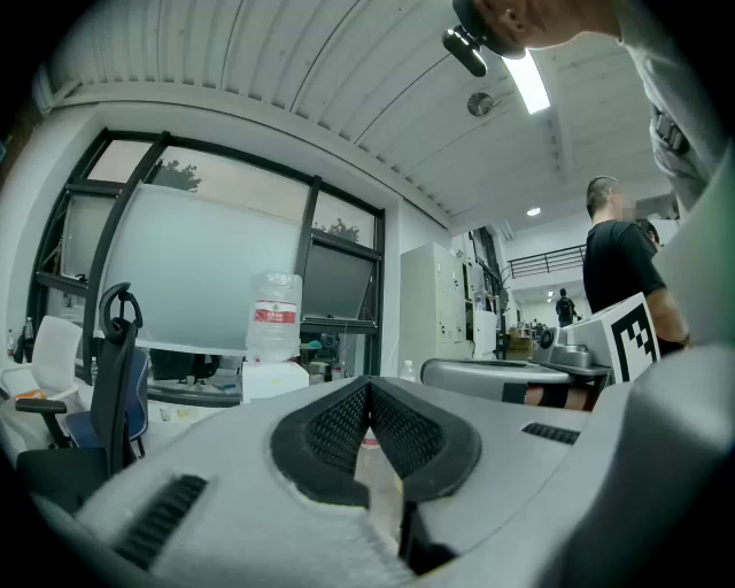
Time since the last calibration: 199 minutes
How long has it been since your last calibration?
199 minutes
Let me know the depth of the bottle near (277, 316). Give it in meters. A rough figure will do.
Roughly 0.7 m from the viewpoint.
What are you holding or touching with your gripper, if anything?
Something clear and bottle-like shows between the jaws, but it isn't clear whether they are touching it.
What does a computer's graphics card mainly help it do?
Render images and video
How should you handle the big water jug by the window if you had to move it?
Support its weight and avoid spilling
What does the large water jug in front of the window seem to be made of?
Clear plastic
